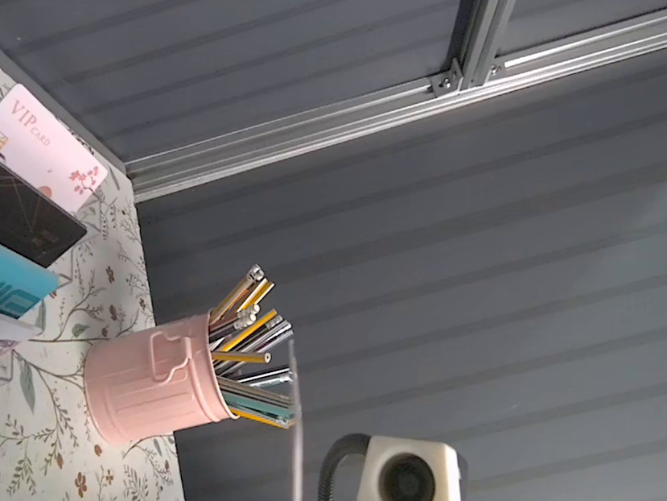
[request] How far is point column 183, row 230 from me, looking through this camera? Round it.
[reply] The camera depth at point column 183, row 230 is 73 cm.
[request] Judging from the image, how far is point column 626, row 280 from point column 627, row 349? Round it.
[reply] Taking depth into account, point column 626, row 280 and point column 627, row 349 are 8 cm apart.
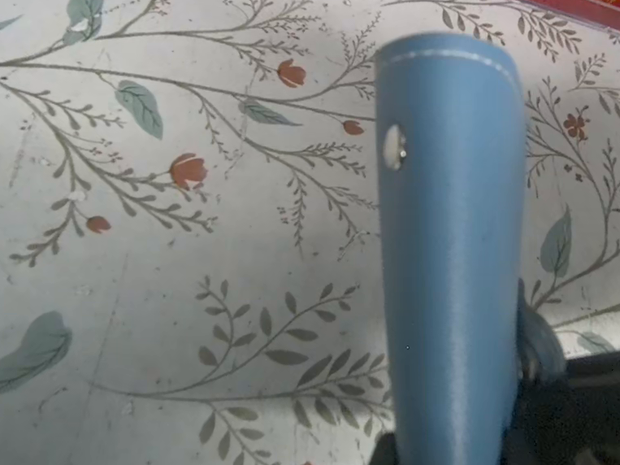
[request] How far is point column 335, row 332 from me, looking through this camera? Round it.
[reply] The camera depth at point column 335, row 332 is 20 cm.
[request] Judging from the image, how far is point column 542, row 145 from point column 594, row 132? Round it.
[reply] Taking depth into account, point column 542, row 145 and point column 594, row 132 are 3 cm apart.
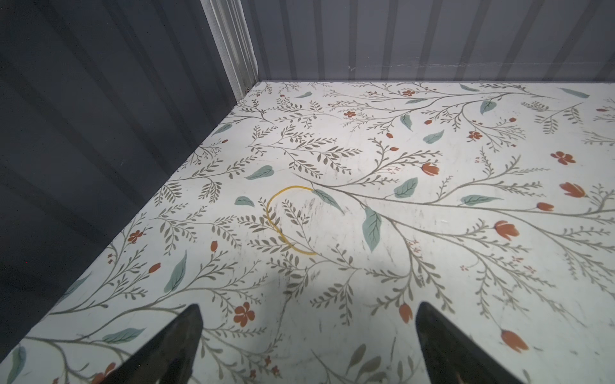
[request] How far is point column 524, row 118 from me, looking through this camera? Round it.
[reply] The camera depth at point column 524, row 118 is 24 cm.
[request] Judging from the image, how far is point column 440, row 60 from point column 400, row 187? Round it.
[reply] Taking depth into account, point column 440, row 60 and point column 400, row 187 are 26 cm apart.
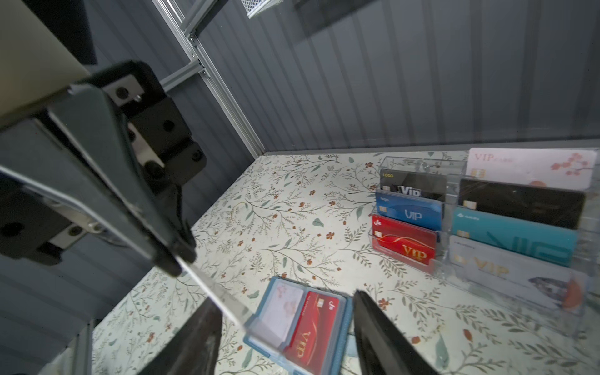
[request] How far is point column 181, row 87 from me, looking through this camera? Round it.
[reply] The camera depth at point column 181, row 87 is 71 cm.
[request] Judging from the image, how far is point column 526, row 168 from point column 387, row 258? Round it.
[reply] Taking depth into account, point column 526, row 168 and point column 387, row 258 are 18 cm apart.
